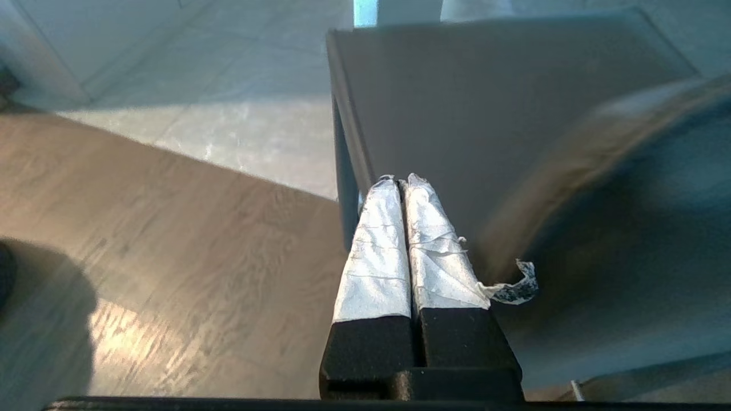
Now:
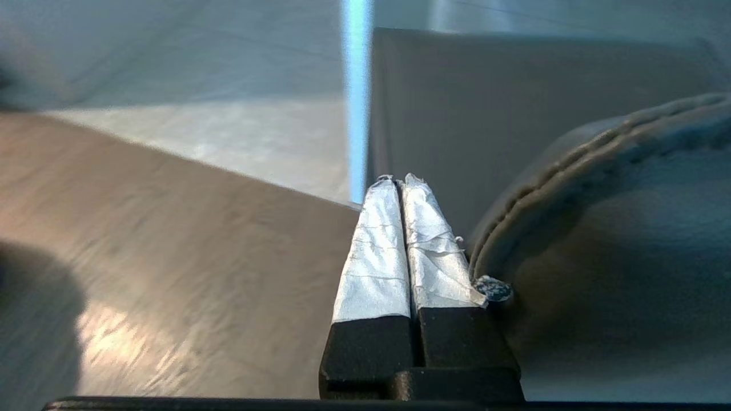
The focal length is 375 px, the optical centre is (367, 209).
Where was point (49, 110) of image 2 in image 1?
[61, 111]
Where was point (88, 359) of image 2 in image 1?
[98, 358]
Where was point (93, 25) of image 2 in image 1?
[103, 27]
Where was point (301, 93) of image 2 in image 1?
[309, 93]
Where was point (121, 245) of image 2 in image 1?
[131, 245]
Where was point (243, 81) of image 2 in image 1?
[251, 81]
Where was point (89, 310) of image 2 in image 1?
[99, 309]
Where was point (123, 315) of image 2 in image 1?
[133, 314]
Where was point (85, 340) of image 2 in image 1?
[96, 339]
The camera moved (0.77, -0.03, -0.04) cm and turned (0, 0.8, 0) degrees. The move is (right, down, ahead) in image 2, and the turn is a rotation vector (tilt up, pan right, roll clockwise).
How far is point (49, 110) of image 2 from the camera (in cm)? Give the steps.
Match in image 1: (61, 111)
Lens distortion: small
Without the rotation = (61, 111) rotated by (0, -0.8, 0) degrees = (52, 110)
Shift in x = 52 - 49 = 3 px, too small to triangulate
Depth by eye: about 123.0 cm
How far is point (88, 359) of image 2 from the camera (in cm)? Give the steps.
Match in image 1: (98, 358)
Lens distortion: small
Without the rotation = (98, 358) rotated by (0, -0.8, 0) degrees = (90, 360)
Shift in x = 90 - 88 = 2 px, too small to triangulate
Depth by eye: about 78.5 cm
